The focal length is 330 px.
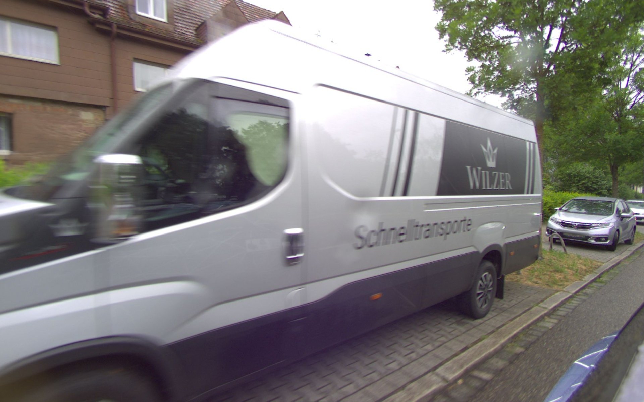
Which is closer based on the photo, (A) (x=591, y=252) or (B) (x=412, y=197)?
(B) (x=412, y=197)

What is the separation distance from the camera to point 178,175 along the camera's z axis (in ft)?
5.99

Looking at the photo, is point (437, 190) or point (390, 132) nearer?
point (390, 132)

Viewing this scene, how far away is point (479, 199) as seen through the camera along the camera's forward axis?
3752 mm

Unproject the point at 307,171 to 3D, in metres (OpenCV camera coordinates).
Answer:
(-0.07, -0.17, 2.19)

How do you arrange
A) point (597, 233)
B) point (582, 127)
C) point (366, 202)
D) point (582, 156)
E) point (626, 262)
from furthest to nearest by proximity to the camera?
point (582, 156) > point (582, 127) > point (597, 233) > point (626, 262) > point (366, 202)

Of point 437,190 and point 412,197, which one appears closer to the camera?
point 412,197

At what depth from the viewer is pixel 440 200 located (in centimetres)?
322

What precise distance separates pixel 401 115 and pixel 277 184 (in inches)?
57.1

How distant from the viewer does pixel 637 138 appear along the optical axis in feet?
41.3

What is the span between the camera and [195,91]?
168cm

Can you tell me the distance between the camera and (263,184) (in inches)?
77.4

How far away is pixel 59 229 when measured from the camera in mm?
1290

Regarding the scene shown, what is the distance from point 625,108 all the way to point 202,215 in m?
17.7

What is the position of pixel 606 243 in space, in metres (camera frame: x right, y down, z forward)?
(8.24, 1.28, 9.49)

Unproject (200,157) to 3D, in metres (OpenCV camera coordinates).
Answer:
(-0.63, -0.20, 1.78)

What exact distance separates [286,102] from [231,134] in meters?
0.46

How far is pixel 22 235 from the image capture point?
132 cm

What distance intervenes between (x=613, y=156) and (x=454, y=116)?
1434cm

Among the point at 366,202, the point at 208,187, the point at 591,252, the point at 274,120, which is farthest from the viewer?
the point at 591,252

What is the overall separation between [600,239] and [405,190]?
1000 cm

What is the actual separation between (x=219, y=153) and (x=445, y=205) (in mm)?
2367

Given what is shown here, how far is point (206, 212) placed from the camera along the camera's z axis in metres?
1.75
